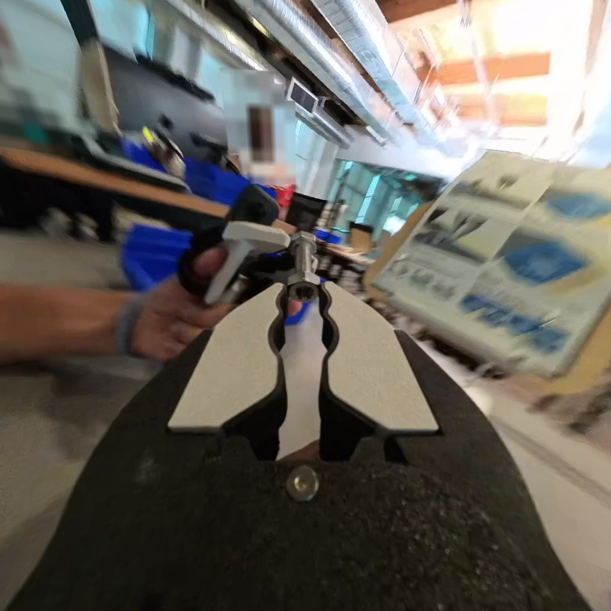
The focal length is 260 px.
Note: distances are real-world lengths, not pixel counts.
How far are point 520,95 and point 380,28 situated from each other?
2144mm

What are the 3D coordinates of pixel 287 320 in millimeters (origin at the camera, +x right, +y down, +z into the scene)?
(-36, 30, 499)

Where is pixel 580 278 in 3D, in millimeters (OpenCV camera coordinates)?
(378, -36, 354)

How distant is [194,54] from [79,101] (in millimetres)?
1763

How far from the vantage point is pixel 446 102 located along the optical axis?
12.981 feet

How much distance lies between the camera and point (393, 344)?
8.8 cm

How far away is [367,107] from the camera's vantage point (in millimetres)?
4060

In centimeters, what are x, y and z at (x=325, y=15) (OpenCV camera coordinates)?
(20.1, -293.1, 261.0)

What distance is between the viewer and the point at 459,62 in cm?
346.2

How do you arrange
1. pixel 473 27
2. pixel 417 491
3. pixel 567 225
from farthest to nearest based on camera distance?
1. pixel 473 27
2. pixel 567 225
3. pixel 417 491

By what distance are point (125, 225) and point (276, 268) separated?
2.870 feet

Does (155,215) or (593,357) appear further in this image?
(155,215)

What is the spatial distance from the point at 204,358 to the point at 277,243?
0.286 feet

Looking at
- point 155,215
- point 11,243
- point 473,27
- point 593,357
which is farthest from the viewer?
point 473,27

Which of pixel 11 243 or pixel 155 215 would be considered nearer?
pixel 11 243

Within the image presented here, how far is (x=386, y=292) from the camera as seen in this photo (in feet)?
1.46

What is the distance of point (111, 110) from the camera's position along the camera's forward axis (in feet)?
2.75

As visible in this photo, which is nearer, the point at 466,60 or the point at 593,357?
the point at 593,357

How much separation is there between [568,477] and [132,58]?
435.9 centimetres

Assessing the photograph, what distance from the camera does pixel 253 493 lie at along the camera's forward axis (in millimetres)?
48

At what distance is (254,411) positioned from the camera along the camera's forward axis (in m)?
0.07

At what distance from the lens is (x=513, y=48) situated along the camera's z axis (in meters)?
2.96

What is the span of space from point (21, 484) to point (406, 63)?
472.7 centimetres
